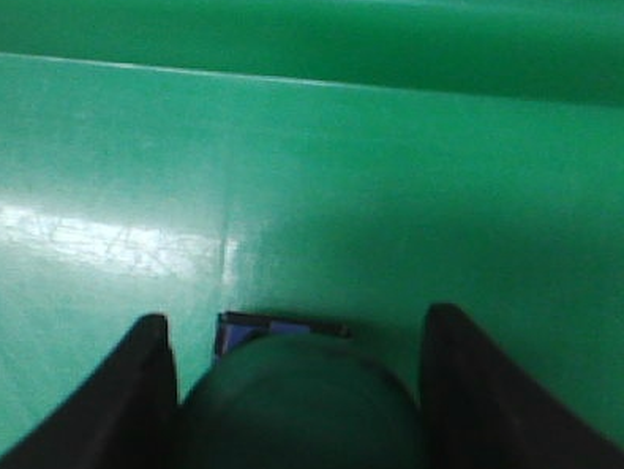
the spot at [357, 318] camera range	0.194m
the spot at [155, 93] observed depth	0.195m
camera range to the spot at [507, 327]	0.195m
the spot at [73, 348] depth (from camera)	0.194m
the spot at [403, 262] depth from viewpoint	0.195m
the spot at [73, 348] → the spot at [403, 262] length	0.084m
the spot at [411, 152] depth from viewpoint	0.195m
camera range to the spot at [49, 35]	0.182m
